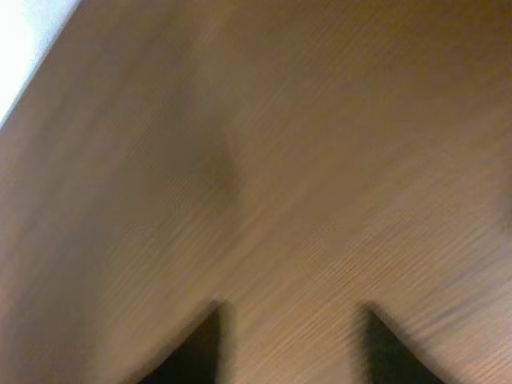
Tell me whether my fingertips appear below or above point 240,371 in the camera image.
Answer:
above
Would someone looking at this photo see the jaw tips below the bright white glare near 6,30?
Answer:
yes
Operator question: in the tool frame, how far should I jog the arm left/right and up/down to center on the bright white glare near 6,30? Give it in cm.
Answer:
26.3 centimeters to the left and 7.4 centimeters up
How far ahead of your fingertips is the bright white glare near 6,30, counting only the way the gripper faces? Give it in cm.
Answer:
27.3 centimeters
